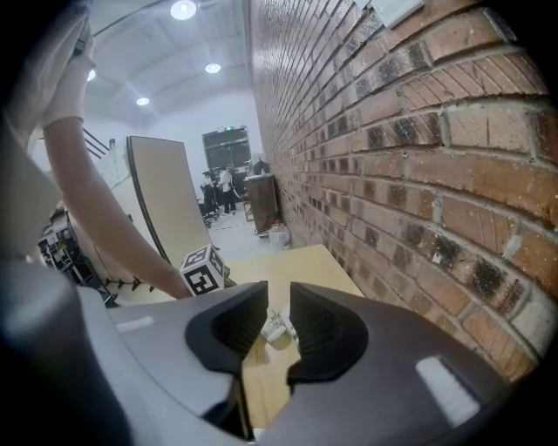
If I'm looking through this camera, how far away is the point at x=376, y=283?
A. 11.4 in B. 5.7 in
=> A
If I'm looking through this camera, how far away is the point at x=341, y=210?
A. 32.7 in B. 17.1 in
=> B
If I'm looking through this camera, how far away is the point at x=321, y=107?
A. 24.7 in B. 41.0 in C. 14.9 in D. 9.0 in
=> C
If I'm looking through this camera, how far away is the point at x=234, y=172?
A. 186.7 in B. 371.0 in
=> A
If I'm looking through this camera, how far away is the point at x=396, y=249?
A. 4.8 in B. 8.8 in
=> B
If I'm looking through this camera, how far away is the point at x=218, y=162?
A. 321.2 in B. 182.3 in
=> B
